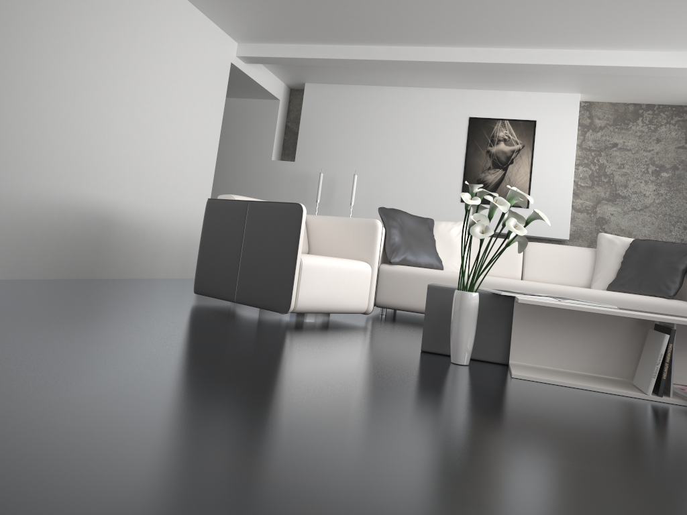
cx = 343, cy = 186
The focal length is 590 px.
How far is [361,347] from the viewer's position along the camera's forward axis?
2692 millimetres

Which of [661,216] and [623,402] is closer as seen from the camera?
[623,402]

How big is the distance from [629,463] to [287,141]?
260 inches

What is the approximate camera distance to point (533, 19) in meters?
4.83

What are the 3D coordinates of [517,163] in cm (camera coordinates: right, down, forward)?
(195, -25, 663)

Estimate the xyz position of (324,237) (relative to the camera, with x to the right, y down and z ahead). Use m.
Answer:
(-0.13, 0.35, 4.05)

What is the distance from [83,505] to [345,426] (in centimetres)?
68

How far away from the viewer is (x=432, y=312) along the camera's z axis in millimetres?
2787

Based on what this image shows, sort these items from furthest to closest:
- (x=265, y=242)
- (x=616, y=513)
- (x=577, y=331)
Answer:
1. (x=265, y=242)
2. (x=577, y=331)
3. (x=616, y=513)

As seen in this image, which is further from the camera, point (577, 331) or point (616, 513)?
point (577, 331)

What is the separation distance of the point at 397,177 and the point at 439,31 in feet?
6.91

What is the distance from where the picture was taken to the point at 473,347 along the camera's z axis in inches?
107

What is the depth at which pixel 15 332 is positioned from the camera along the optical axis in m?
2.03

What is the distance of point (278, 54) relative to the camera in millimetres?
6155

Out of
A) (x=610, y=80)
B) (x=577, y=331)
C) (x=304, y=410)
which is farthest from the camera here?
(x=610, y=80)

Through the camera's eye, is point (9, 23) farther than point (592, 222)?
No

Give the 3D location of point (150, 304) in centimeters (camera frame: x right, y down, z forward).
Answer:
(-108, 66, 332)

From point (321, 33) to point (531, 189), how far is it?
2875mm

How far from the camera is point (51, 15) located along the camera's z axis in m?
3.83

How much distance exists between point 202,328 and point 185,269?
317cm

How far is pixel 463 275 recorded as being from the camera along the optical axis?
101 inches

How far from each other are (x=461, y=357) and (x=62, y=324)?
163 cm

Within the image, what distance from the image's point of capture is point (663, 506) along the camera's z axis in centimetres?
113
